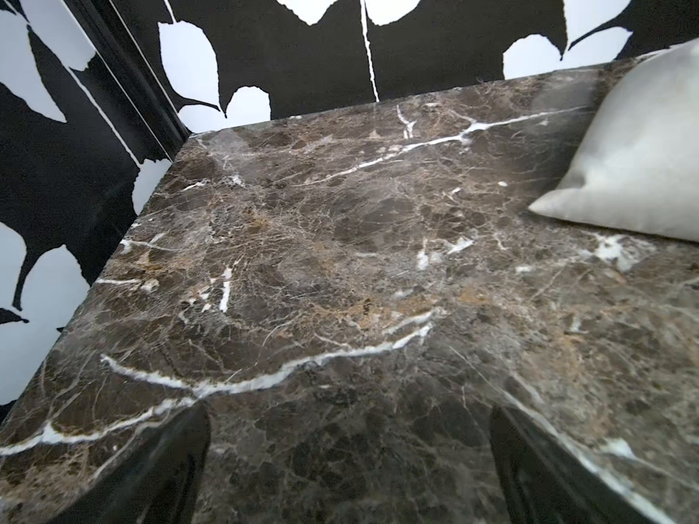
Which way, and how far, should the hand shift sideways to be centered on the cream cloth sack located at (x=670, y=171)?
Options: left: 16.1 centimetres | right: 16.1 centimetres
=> right: 16.1 centimetres
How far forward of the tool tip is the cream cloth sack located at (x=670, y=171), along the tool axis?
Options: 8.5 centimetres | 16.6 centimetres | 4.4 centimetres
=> 8.5 centimetres
